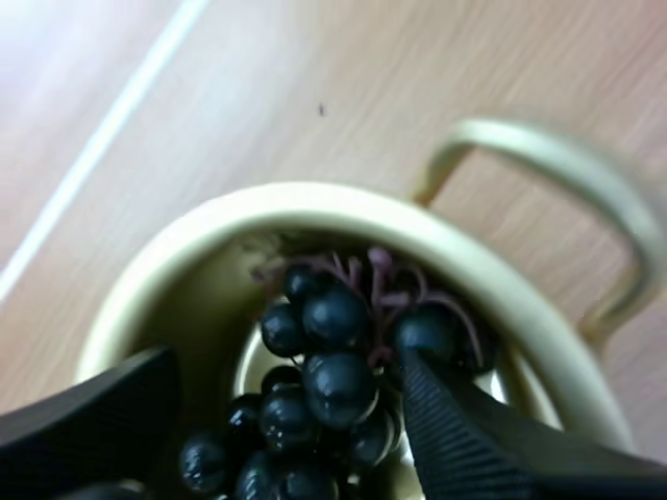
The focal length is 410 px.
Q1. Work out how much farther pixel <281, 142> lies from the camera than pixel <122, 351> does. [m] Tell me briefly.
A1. 0.064 m farther.

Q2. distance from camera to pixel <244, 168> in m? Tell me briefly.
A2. 0.201 m.

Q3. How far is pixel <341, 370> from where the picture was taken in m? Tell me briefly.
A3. Roughly 0.112 m.

